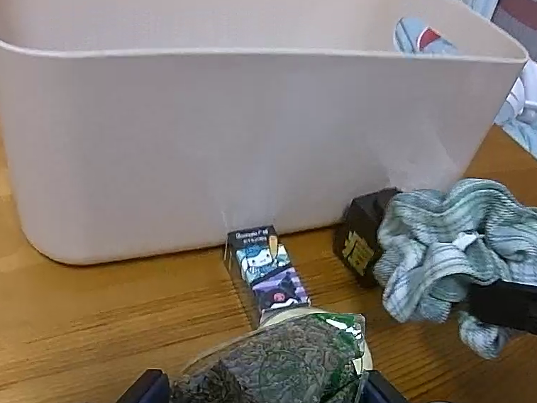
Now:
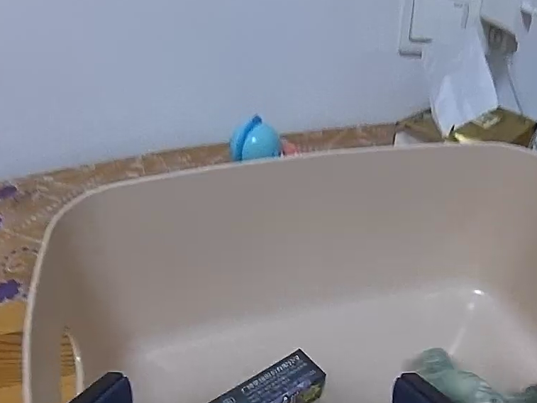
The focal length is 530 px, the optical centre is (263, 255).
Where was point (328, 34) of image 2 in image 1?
out of view
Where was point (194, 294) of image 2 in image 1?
[89, 42]
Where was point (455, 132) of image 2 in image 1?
out of view
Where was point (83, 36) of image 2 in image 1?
out of view
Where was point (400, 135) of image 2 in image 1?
out of view
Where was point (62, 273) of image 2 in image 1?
out of view
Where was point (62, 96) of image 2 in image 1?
out of view
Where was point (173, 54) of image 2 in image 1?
out of view
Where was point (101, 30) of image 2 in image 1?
out of view
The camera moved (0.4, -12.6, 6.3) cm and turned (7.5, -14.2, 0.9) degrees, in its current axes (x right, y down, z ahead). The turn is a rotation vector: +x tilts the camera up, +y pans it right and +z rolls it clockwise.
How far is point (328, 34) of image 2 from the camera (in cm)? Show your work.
Same point in image 1: out of view, so can't triangulate
Estimated depth ≈ 53.0 cm
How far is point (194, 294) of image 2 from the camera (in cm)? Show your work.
Same point in image 1: (89, 42)
Lens distortion: too large to triangulate
Estimated depth ≈ 31.5 cm
